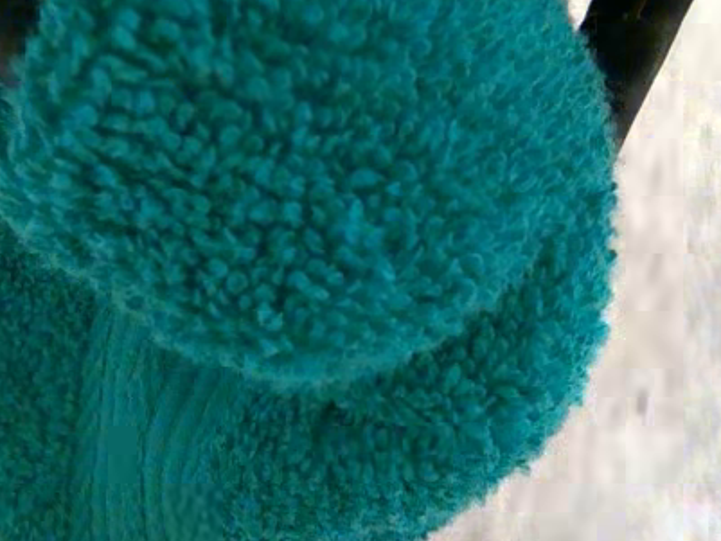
est. distance point [635, 326] to point [588, 419] (centimetres)	7
point [664, 457] z-depth (centimetres)	46
point [635, 326] camera range (centimetres)	47
